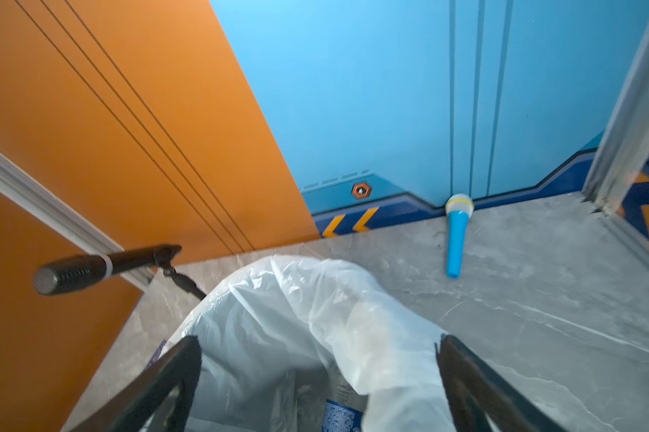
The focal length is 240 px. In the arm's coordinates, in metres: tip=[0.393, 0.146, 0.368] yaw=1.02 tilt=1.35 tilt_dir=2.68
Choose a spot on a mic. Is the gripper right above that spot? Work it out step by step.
Mic: pixel (73, 273)
Where the gripper would land: (369, 411)
Gap right in the image: about -0.349 m
Gap up in the image: about 0.151 m
Image right, in the arm's axes = (cos(yaw), sin(yaw)) = (cos(1.02), sin(1.02)) = (0.523, 0.852)
Image up, in the arm's axes = (-sin(yaw), cos(yaw)) = (-0.852, 0.523)
Move = gap right * image right + gap up * image up = -0.349 * (0.523, 0.852) + 0.151 * (-0.852, 0.523) = (-0.311, -0.218) m
Target = tip + move = (0.393, 0.146) + (-0.311, -0.218) = (0.082, -0.072) m
Distance to move = sqrt((-0.311)^2 + (-0.218)^2) = 0.380 m
Lined up (within 0.02 m)? 0.380 >= 0.02, so no
